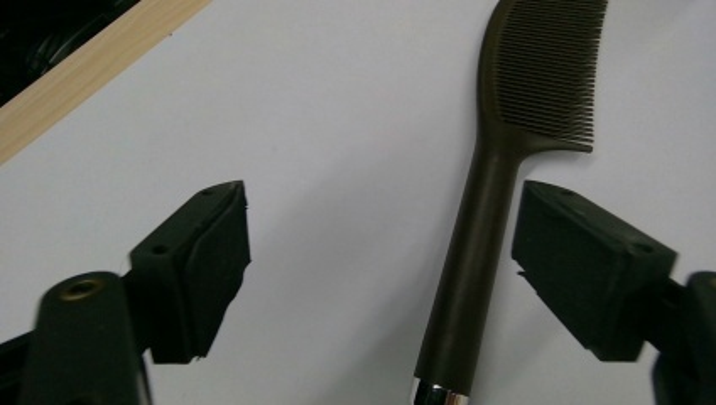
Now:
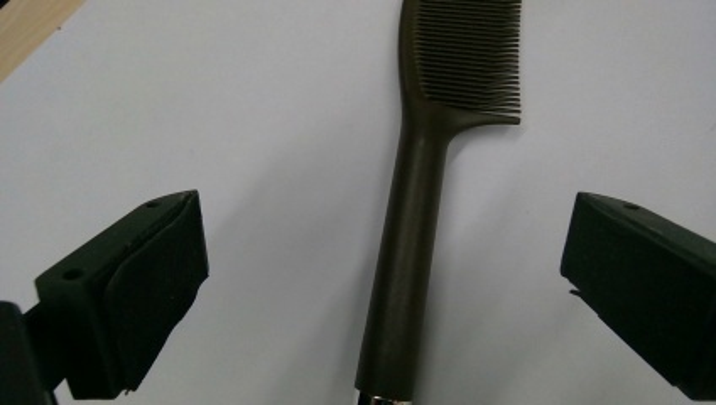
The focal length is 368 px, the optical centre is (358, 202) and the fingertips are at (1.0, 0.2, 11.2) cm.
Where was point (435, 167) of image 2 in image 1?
[506, 183]
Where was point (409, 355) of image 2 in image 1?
[470, 349]
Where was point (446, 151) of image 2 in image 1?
[517, 170]
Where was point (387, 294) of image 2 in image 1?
[453, 291]
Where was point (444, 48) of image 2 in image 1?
[523, 77]
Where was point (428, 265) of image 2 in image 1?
[493, 272]
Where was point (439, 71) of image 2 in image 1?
[517, 98]
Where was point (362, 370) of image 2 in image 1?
[422, 360]
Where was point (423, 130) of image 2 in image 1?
[497, 148]
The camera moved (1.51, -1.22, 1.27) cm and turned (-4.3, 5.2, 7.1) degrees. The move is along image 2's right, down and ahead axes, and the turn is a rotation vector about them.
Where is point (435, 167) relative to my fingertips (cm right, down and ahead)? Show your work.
In image 1: (506, 183)
Lens distortion: small
Corrected for the turn = (506, 183) rotated by (4.3, -5.2, -7.1) degrees = (465, 140)
Disparity in x = 465 - 435 = 30 px
Pixels from centre = 465 - 358 = 107 px
Depth = (focal length * move right - pixels from centre * move ahead) / disparity = (368 * 1.51 - 107 * 1.27) / 30 = (555.68 - 135.89) / 30 = 419.79 / 30 = 14.0 cm
Right of the camera = (x - centre x) * depth / focal length = (435 - 358) * 14.0 / 368 = 2.9 cm
Down from the camera = (y - centre y) * depth / focal length = (167 - 202) * 14.0 / 368 = -1.3 cm
From the fingertips = (right, down, depth) - fingertips = (2.9, -1.3, 14.0) - (1.0, 0.2, 11.2) = (1.9, -1.5, 2.8) cm
Between the fingers? no
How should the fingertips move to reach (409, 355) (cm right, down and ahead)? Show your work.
In image 1: (470, 349)
Lens distortion: small
Corrected for the turn = (470, 349) rotated by (4.3, -5.2, -7.1) degrees = (447, 303)
Disparity in y = 303 - 355 = -52 px
Pixels from centre = 303 - 202 = 101 px
Depth = (focal length * move down - pixels from centre * move ahead) / disparity = (368 * (-1.22) - 101 * 1.27) / (-52) = (-448.96 - 128.27) / (-52) = -577.23 / (-52) = 11.1 cm
Right of the camera = (x - centre x) * depth / focal length = (409 - 358) * 11.1 / 368 = 1.5 cm
Down from the camera = (y - centre y) * depth / focal length = (355 - 202) * 11.1 / 368 = 4.6 cm
From the fingertips = (right, down, depth) - fingertips = (1.5, 4.6, 11.1) - (1.0, 0.2, 11.2) = (0.5, 4.4, -0.1) cm
Between the fingers? no
